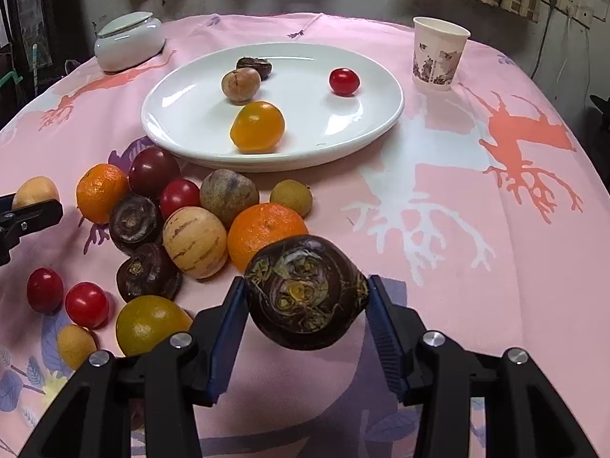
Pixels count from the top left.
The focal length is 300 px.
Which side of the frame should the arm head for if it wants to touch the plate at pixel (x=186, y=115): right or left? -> left
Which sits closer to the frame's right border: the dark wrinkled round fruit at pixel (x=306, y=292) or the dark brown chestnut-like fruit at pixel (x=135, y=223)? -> the dark wrinkled round fruit
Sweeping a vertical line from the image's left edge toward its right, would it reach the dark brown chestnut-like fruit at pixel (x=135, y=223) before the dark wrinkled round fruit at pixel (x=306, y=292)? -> yes
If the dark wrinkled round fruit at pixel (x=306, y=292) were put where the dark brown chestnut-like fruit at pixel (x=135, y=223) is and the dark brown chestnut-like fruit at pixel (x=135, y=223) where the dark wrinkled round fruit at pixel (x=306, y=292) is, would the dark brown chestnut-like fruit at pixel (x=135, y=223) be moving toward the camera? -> yes
